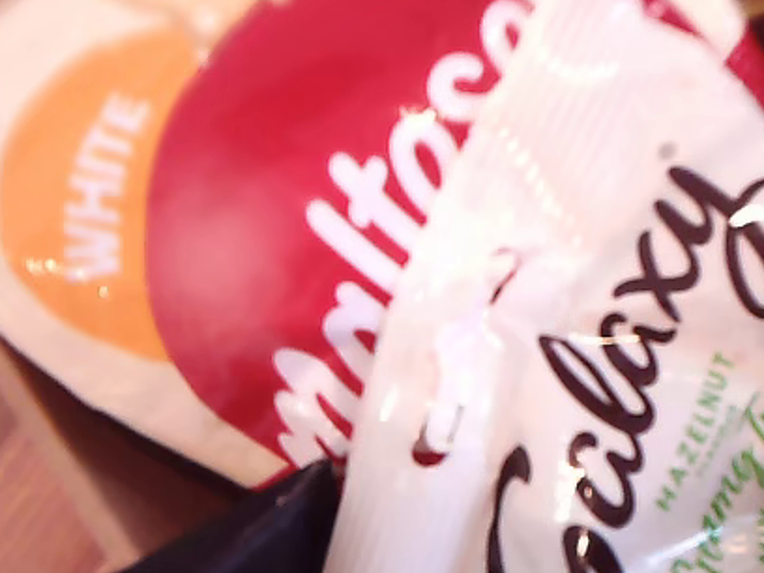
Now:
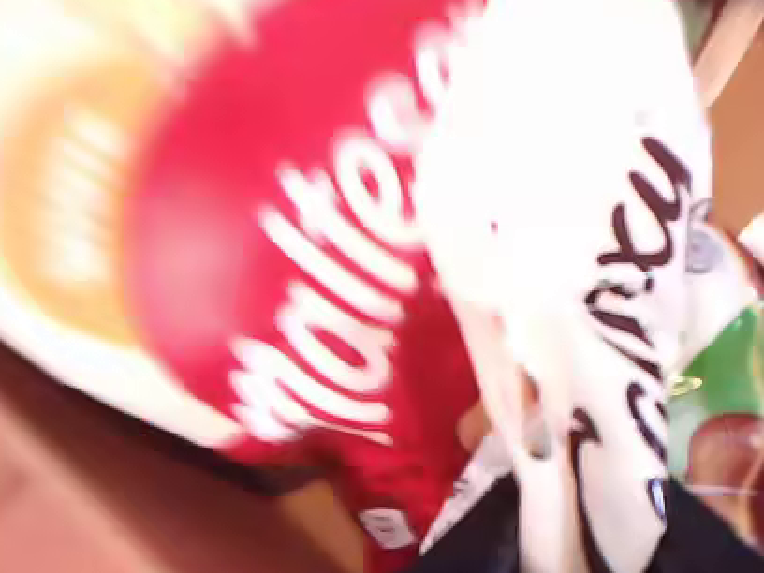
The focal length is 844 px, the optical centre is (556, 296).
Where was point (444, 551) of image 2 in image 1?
on the gripper
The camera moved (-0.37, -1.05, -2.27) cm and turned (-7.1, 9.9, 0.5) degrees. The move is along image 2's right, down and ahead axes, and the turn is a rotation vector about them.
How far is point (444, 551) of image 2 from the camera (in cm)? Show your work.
Match in image 1: it moves with the camera, so can't triangulate
Depth by eye ≈ 9.8 cm
